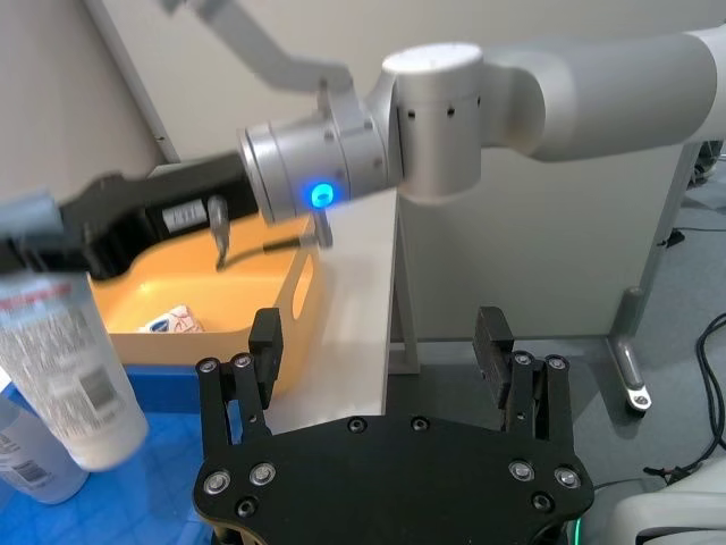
- the surface at (79, 150) rearward offset from the surface at (343, 429): 606 millimeters
- more distant of the surface at (369, 334) / the surface at (191, 40): the surface at (191, 40)
- depth to the surface at (155, 454): 422 millimeters
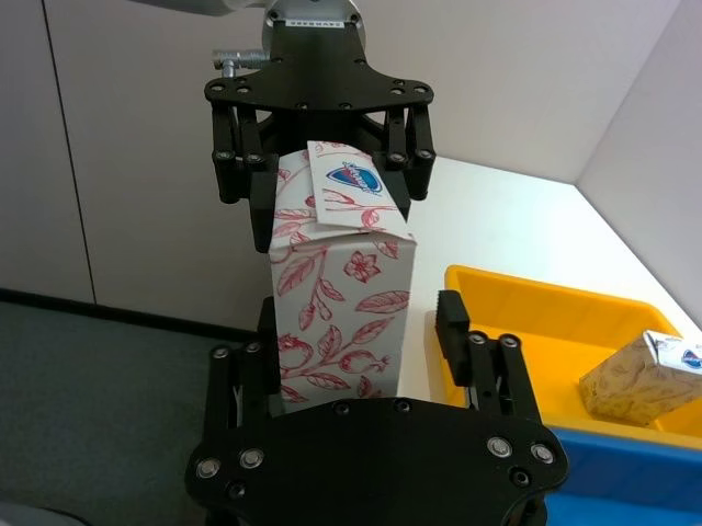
- the surface at (415, 48) rearward offset from the surface at (396, 462): 679 millimeters
- more distant of the surface at (364, 494) / the surface at (550, 180): the surface at (550, 180)
- depth to the surface at (405, 415): 116 millimeters
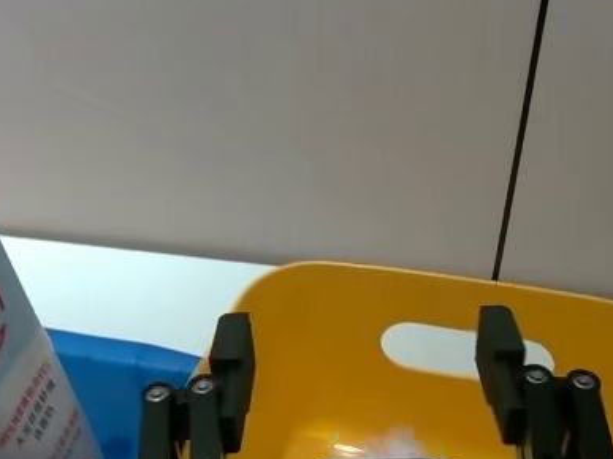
- more distant of the surface at (316, 154) / the surface at (344, 361): the surface at (316, 154)
- depth to the surface at (339, 87): 365 millimeters
